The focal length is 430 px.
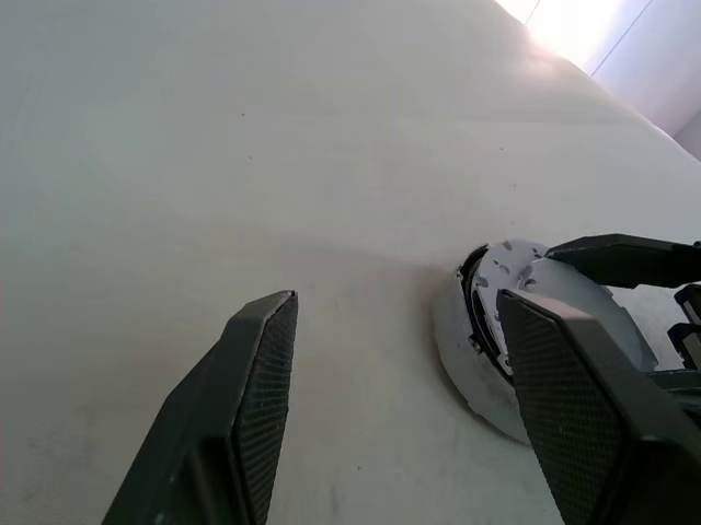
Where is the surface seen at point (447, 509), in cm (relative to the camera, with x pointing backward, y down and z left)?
(-14.3, 8.2, -3.1)

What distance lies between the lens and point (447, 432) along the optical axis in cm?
16.4

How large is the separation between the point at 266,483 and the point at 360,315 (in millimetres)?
116

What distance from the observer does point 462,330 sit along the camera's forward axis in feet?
0.540

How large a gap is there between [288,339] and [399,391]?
0.282 feet

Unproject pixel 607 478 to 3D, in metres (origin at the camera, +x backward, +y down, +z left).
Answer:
(-0.062, 0.031, -0.036)

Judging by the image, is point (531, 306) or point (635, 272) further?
point (635, 272)

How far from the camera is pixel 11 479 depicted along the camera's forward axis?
0.355 feet

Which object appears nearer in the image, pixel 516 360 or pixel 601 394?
pixel 601 394

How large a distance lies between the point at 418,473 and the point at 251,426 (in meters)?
0.103

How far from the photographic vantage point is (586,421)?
6.6 cm

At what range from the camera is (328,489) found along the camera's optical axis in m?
0.135

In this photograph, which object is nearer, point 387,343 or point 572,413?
point 572,413

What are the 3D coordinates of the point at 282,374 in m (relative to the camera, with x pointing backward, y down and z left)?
(-0.085, 0.021, 0.014)

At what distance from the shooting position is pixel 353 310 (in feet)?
0.611

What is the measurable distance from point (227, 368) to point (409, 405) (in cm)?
11.3

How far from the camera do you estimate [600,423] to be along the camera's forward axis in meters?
0.063

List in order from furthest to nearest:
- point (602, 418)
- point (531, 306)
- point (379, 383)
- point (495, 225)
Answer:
point (495, 225) → point (379, 383) → point (531, 306) → point (602, 418)

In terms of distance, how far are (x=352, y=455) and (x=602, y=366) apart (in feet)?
0.328

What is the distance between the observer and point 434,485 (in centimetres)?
14.8

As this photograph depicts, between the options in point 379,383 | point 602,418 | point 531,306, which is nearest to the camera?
point 602,418

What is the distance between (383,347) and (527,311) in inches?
3.83

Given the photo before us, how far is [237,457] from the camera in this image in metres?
0.061
